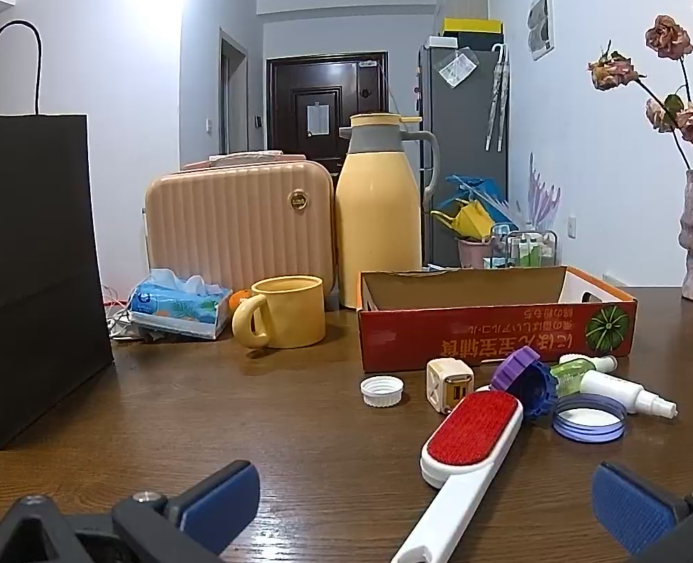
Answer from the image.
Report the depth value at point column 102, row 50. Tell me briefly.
The depth of point column 102, row 50 is 280.3 centimetres.
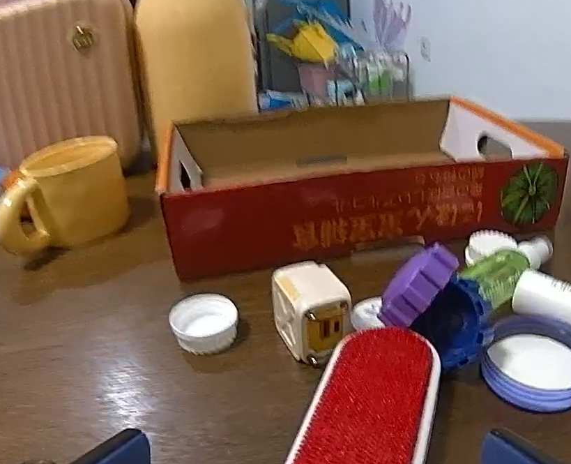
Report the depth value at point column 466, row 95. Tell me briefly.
The depth of point column 466, row 95 is 167.3 centimetres.
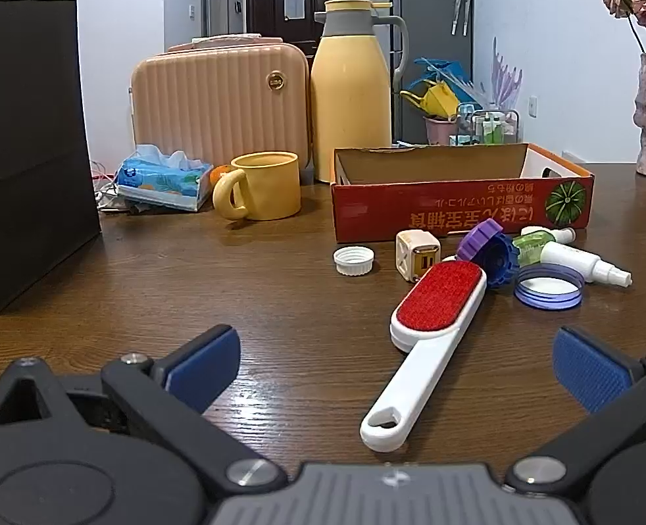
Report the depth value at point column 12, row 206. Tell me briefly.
The depth of point column 12, row 206 is 47.7 centimetres.
